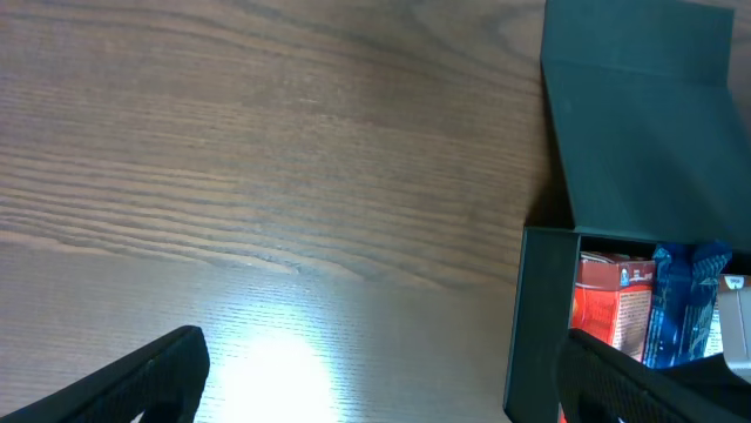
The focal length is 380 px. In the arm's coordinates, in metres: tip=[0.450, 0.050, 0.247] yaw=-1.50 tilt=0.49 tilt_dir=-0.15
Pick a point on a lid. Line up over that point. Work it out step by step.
Lid: pixel (655, 148)
Going straight down, the gripper lands at: (343, 253)
Gap right in the image ≈ 0.271 m
Gap up in the image ≈ 0.097 m
Image right, in the arm's axes = (cos(yaw), sin(yaw)) = (cos(-1.50), sin(-1.50)) = (0.071, -0.997)
Image up, in the arm's axes = (-sin(yaw), cos(yaw)) = (0.997, 0.071)
Move = gap right · image right + gap up · image up = 0.271 · (0.071, -0.997) + 0.097 · (0.997, 0.071) = (0.116, -0.263) m
Goal = tip + move = (0.450, 0.050) + (0.116, -0.263) = (0.566, -0.213) m
Length of the move = √(0.116² + (-0.263)²) = 0.287 m
Lined up already (within 0.02 m)? 0.287 ≥ 0.02, so no
